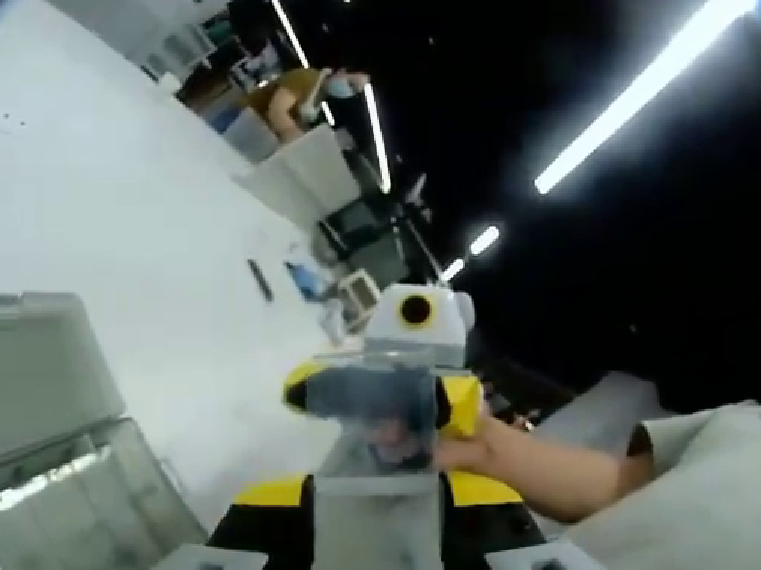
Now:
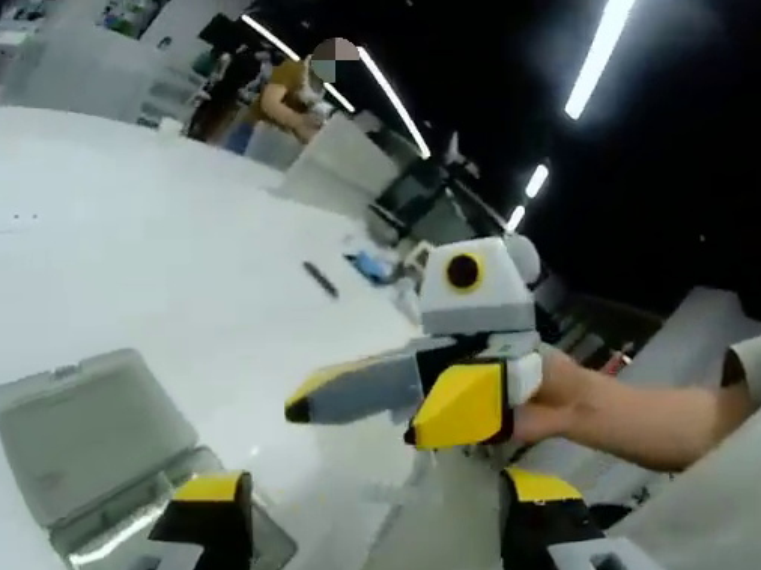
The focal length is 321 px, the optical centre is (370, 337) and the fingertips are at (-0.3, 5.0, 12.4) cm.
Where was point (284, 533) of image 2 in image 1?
[197, 521]
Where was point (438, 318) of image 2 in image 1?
[383, 345]
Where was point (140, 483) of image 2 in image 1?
[60, 443]
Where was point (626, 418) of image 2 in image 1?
[533, 468]
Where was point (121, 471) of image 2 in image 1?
[44, 425]
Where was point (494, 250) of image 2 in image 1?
[444, 298]
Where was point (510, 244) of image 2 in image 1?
[457, 297]
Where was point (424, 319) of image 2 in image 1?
[369, 344]
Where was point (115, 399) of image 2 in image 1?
[50, 344]
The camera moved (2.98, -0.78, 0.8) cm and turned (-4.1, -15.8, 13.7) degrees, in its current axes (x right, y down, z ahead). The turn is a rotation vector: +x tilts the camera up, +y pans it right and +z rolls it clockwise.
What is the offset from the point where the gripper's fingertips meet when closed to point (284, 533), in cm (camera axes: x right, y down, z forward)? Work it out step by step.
Match in image 1: (197, 521)
Lens distortion: too large to triangulate
Depth by eye ≈ 21.4 cm
Right of the camera ≈ -6.8 cm
Down from the camera ≈ 15.6 cm
Offset = (right, down, depth) - fingertips = (-6.8, 15.6, 21.4) - (-0.3, 5.0, 12.4) = (-6.5, 10.6, 9.0) cm
Between the fingers? no
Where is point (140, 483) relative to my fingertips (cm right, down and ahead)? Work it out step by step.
Match in image 1: (60, 443)
Lens distortion: too large to triangulate
Depth by eye ≈ 16.7 cm
Right of the camera ≈ -16.5 cm
Down from the camera ≈ 10.5 cm
Offset = (right, down, depth) - fingertips = (-16.5, 10.5, 16.7) - (-0.3, 5.0, 12.4) = (-16.2, 5.5, 4.3) cm
Between the fingers? no
